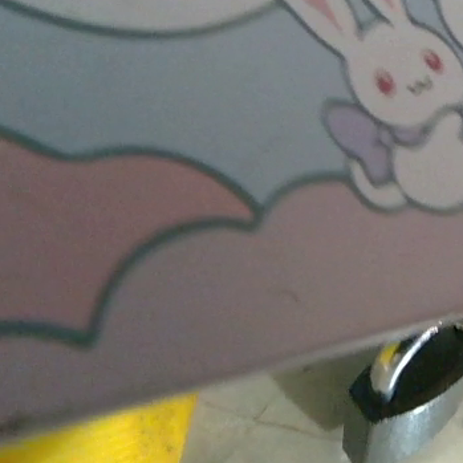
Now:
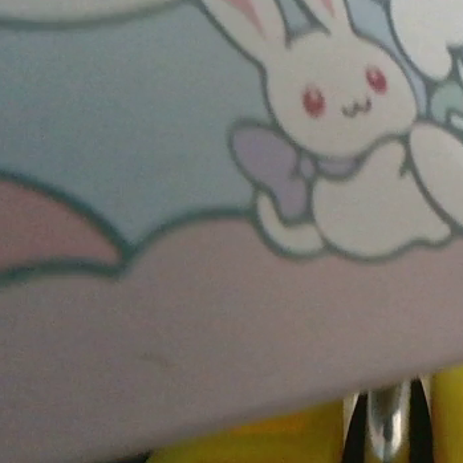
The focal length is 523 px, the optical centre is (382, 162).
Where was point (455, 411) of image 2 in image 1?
moved
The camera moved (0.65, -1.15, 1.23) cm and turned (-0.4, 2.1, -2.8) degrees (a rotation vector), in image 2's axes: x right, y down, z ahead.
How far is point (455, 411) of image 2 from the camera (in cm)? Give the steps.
In image 1: it moved, so can't triangulate
Depth by eye ~ 6.3 cm
